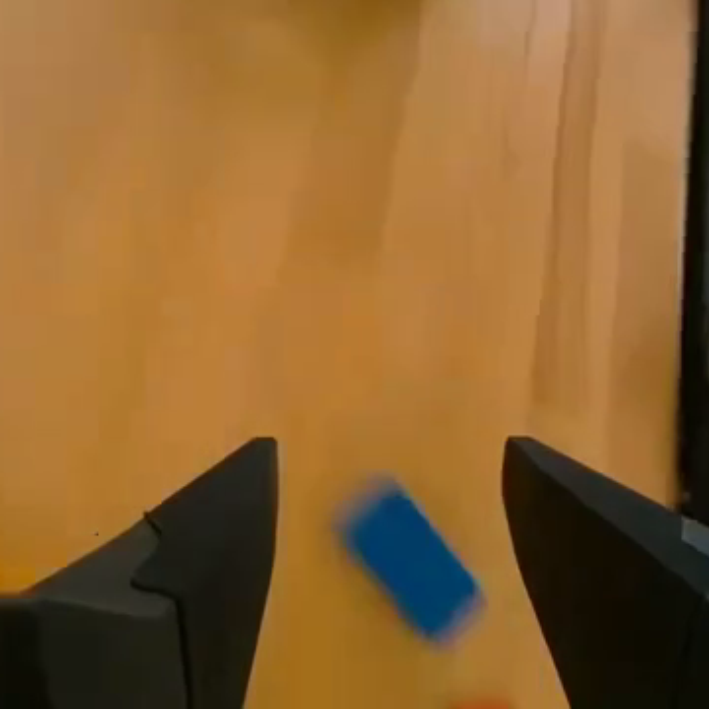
**teleop here, will the block fit between the pads at 2 centimetres open?
A: Yes
B: No**
B: No

**Please estimate the real-world length of the block, taking its longest visible dimension.
A: 3.6 centimetres
B: 5.1 centimetres
C: 7.4 centimetres**
C: 7.4 centimetres

